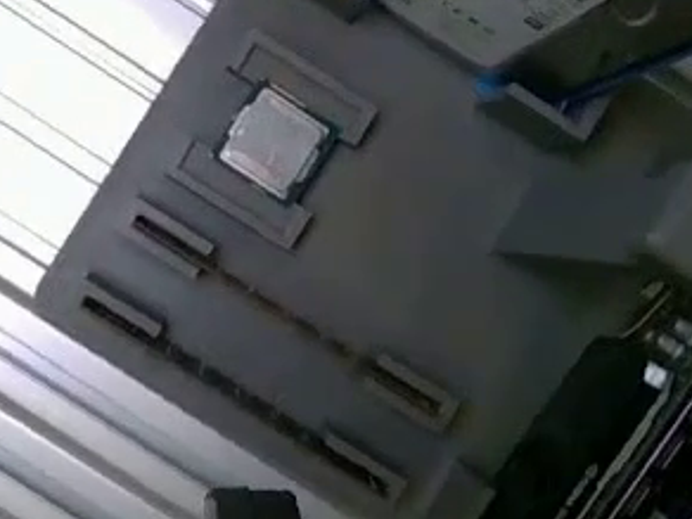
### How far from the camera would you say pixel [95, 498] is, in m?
That's 0.367 metres.

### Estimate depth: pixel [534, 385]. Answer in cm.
38.9 centimetres from the camera.

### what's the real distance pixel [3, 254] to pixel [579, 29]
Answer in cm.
Best guess: 22.3 centimetres.

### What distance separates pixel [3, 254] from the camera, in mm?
Depth: 355 millimetres.

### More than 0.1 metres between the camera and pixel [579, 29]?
Yes

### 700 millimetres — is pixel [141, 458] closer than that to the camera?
Yes

